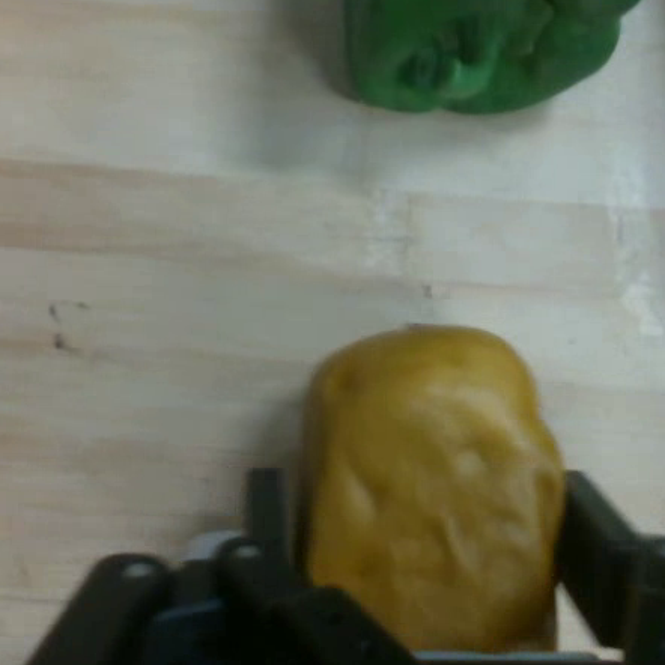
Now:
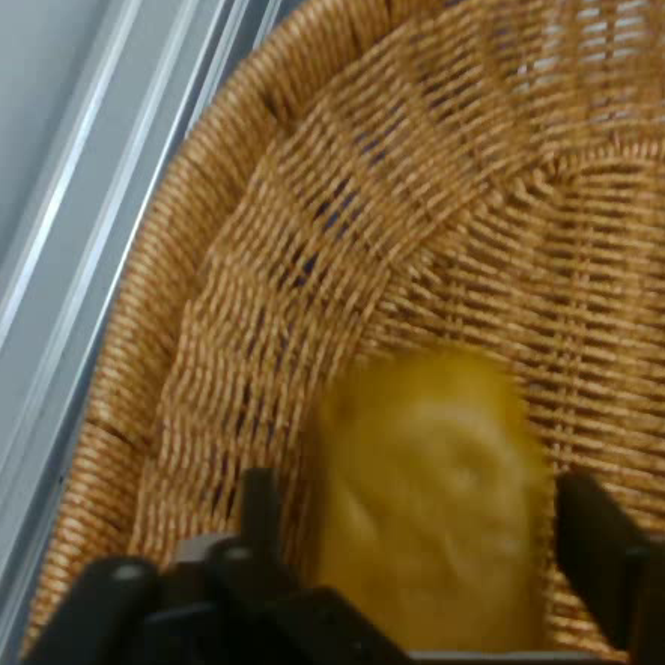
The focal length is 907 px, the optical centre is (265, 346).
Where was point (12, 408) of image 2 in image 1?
out of view
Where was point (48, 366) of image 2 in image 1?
out of view
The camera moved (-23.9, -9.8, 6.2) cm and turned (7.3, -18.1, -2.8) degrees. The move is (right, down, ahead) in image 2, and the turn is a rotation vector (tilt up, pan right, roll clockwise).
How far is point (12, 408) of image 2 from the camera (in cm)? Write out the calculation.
Match in image 1: out of view, so can't triangulate
Estimated depth ≈ 29.9 cm
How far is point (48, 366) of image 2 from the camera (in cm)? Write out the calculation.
Match in image 1: out of view, so can't triangulate
Estimated depth ≈ 30.0 cm
